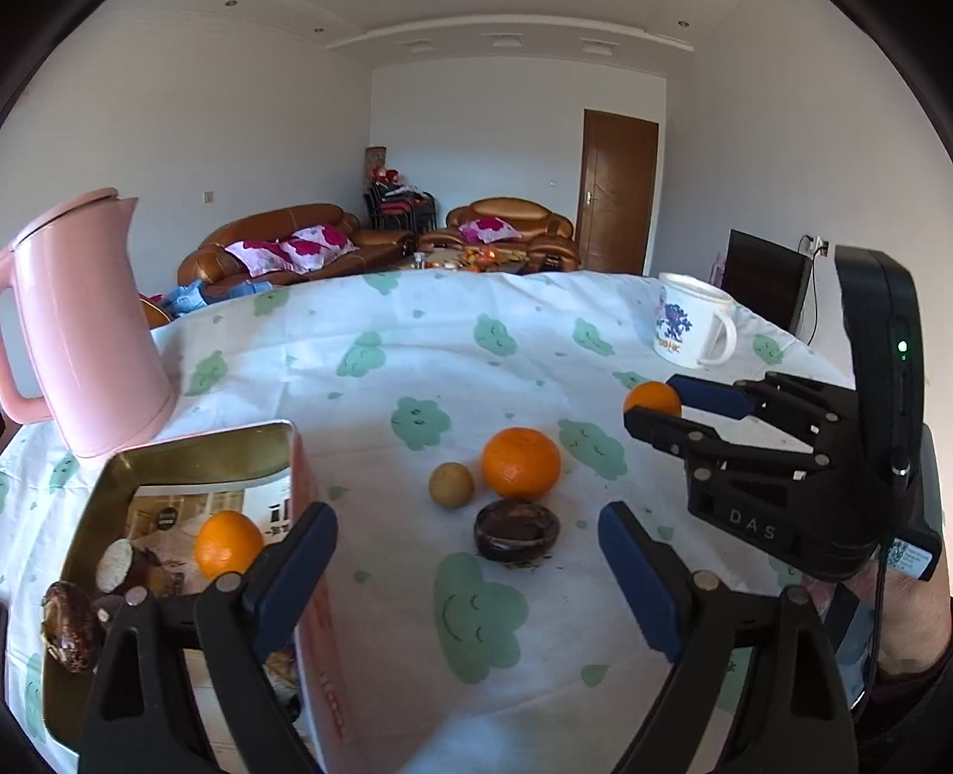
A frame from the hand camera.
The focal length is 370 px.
[request] Any idea how wide the small yellow fruit at <451, 482> is?
[reply] 1.0 inches
[request] Compute the norm of the vector from the small yellow fruit at <451, 482> to the white mug at <693, 310>.
A) 24.8 inches B) 13.1 inches C) 89.9 inches D) 47.3 inches
[reply] B
[request] Depth estimate for the white mug, please.
A) 26.3 inches B) 13.4 inches C) 6.8 inches
[reply] B
[request] What distance separates the small yellow fruit at <451, 482> from the camera?
A) 7.8 inches B) 5.4 inches
[reply] A
